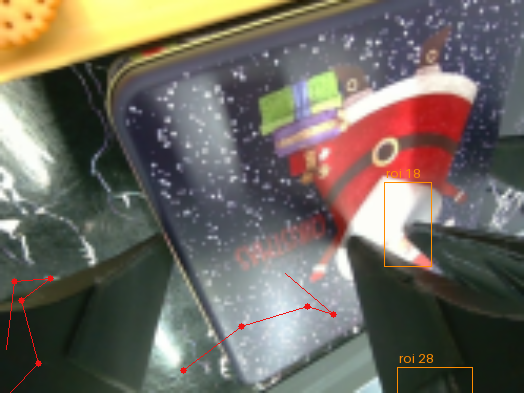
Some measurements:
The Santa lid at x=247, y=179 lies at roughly 117 mm from the camera.
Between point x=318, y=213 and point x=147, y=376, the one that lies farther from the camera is point x=147, y=376.
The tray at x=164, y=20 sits 137 mm from the camera.
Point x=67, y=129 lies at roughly 144 mm from the camera.
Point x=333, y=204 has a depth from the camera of 138 mm.
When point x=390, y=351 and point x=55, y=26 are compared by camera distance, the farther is point x=55, y=26.
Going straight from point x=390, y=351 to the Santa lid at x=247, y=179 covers 73 mm.
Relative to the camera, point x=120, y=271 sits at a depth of 95 mm.
